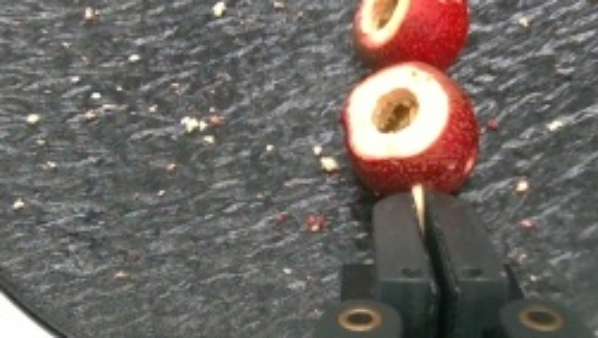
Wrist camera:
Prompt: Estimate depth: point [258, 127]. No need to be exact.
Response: The range from the camera to point [258, 127] is 14 cm.

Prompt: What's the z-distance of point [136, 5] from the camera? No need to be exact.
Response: The camera is separated from point [136, 5] by 16 cm.

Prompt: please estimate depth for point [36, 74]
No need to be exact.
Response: Point [36, 74] sits 14 cm from the camera.

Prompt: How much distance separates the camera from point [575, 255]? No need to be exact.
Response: In camera coordinates, point [575, 255] has a depth of 11 cm.

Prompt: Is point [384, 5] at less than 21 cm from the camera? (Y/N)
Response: Y

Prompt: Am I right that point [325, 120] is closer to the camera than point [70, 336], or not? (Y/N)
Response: N

